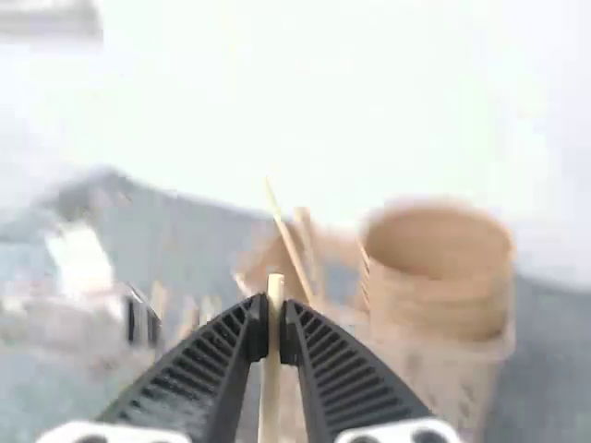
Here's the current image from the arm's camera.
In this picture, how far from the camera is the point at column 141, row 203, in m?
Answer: roughly 0.591 m
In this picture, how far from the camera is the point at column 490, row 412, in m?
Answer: roughly 0.323 m
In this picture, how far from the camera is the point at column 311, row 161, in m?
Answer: roughly 0.521 m
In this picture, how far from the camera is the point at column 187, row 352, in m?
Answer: roughly 0.096 m
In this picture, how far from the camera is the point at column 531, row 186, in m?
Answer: roughly 0.422 m
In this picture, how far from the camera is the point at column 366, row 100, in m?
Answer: roughly 0.444 m
